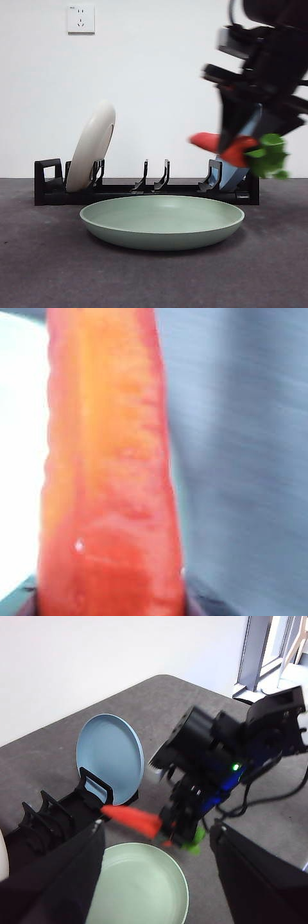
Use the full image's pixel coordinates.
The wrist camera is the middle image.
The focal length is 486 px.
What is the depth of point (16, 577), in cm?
22.9
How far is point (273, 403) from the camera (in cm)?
22.2
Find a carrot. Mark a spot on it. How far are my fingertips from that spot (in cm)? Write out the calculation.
Where the fingertips would meet: pixel (110, 586), depth ≈ 13.4 cm
Carrot: pixel (109, 506), depth ≈ 10.5 cm
Forward = object depth - fingertip depth = 10.5 - 13.4 = -2.9 cm
Right of the fingertips ≈ 0.0 cm
Down from the fingertips ≈ -2.3 cm
Straight-line distance = sqrt(forward^2 + right^2 + down^2) = sqrt((-2.9)^2 + 0.0^2 + (-2.3)^2) = 3.7 cm
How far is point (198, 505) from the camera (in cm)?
22.2
